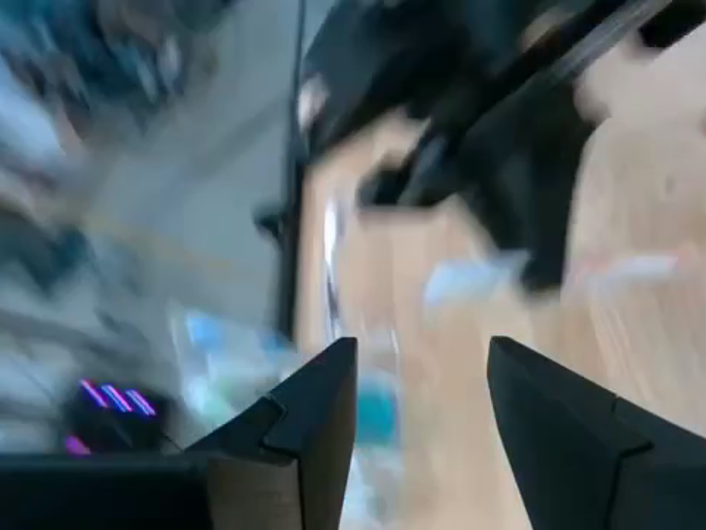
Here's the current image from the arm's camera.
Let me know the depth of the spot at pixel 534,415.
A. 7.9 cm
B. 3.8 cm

A. 7.9 cm

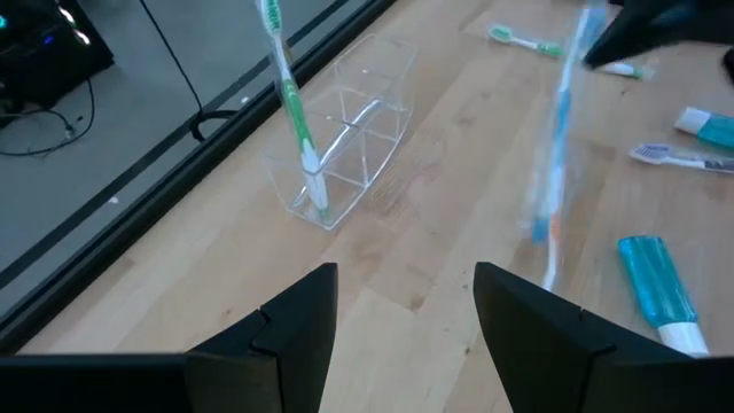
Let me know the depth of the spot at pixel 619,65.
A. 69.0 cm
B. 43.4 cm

B. 43.4 cm

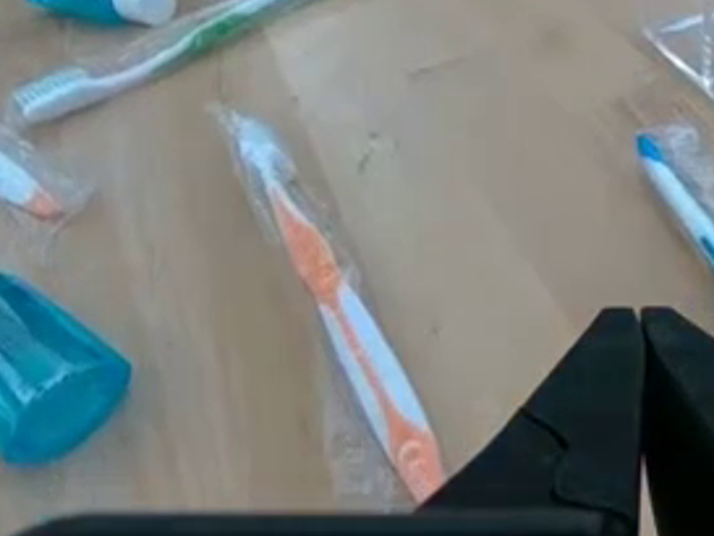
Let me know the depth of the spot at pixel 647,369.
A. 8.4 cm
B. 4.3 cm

A. 8.4 cm

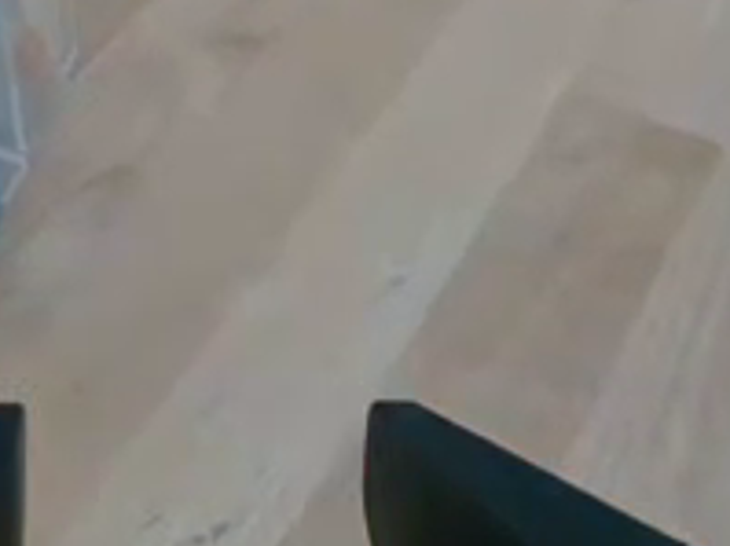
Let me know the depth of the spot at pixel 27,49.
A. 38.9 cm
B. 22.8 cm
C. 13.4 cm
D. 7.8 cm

A. 38.9 cm

